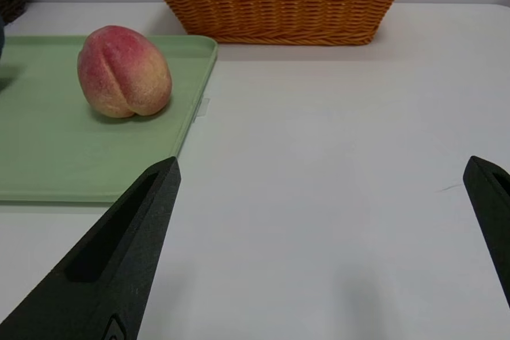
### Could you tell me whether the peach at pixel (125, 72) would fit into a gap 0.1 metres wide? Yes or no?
yes

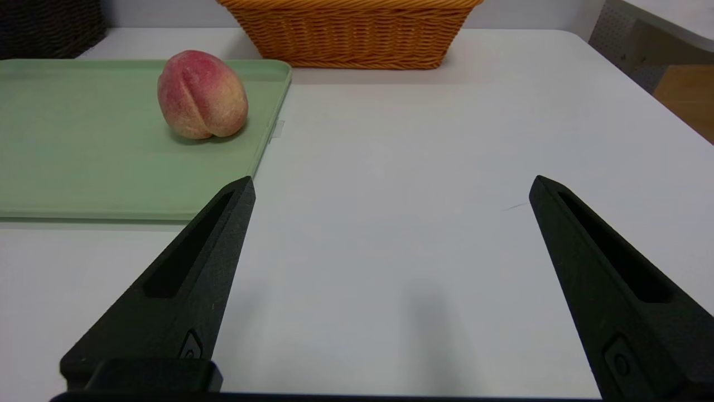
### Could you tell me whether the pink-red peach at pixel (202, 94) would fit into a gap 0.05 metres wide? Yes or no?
no

